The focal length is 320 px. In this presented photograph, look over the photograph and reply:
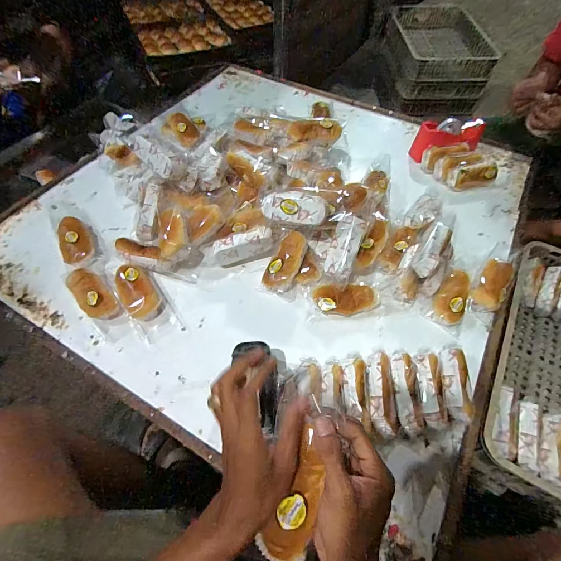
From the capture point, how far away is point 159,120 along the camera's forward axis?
40.50 inches

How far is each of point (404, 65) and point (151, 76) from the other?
119.9cm

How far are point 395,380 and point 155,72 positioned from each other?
167.8 cm

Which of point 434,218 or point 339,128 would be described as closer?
point 434,218

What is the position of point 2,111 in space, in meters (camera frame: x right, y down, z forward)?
(-0.967, -0.589, 1.109)

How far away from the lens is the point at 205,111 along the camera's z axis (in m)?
1.119

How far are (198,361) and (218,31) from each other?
161.6 cm

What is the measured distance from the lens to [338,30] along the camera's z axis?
152.0 cm

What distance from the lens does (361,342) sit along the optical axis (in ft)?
2.231

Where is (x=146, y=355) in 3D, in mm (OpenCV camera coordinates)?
(-274, 154, 653)

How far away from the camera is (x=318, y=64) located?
1549 millimetres

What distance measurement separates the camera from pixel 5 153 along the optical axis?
3.804 feet

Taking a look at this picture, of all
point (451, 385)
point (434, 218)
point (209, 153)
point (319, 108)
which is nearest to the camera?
point (451, 385)

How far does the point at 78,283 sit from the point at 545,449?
100.2cm

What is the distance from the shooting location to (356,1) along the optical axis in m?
1.521

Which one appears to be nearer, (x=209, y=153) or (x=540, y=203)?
(x=209, y=153)

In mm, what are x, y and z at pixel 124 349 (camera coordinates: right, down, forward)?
(-323, 143, 658)

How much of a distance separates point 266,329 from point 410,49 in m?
1.546

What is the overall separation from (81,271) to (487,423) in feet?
2.935

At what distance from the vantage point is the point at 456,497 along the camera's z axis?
529mm

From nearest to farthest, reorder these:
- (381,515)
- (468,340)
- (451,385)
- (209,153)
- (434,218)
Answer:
1. (381,515)
2. (451,385)
3. (468,340)
4. (434,218)
5. (209,153)

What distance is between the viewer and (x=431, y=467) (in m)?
0.555

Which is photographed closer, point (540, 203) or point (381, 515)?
point (381, 515)
